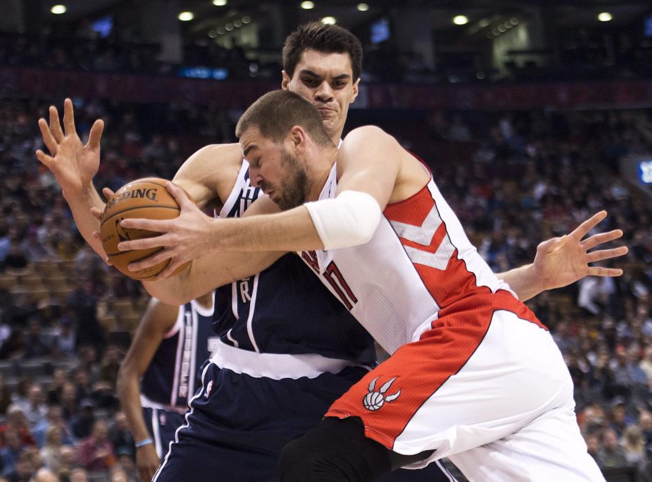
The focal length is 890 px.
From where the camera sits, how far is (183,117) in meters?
21.1

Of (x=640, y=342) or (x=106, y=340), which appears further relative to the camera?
(x=640, y=342)

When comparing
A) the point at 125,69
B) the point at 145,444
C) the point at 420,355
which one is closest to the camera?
the point at 420,355

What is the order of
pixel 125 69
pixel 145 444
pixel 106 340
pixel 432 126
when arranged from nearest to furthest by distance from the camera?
pixel 145 444
pixel 106 340
pixel 125 69
pixel 432 126

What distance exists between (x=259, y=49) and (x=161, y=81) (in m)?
3.67

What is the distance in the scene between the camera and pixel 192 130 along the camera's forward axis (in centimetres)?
2105

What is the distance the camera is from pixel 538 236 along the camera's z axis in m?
18.1

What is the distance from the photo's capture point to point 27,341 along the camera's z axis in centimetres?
1002

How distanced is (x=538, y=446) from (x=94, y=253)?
1004cm

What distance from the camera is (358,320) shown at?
3.34 meters

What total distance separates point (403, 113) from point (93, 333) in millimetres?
15429

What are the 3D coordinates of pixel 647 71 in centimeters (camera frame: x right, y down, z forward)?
(911, -479, 2516)

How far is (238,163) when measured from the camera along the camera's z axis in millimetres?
3643

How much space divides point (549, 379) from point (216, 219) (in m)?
1.23

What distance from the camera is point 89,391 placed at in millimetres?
9172

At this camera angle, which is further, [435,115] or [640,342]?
[435,115]

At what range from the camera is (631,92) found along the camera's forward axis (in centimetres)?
2456

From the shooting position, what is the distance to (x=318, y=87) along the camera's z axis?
3.79 metres

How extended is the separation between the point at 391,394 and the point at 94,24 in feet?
75.2

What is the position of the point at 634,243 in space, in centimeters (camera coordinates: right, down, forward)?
(637, 6, 1831)

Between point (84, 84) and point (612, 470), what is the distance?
15136mm

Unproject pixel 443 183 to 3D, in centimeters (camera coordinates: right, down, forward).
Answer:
(266, -130, 2019)

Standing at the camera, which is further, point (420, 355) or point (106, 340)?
point (106, 340)
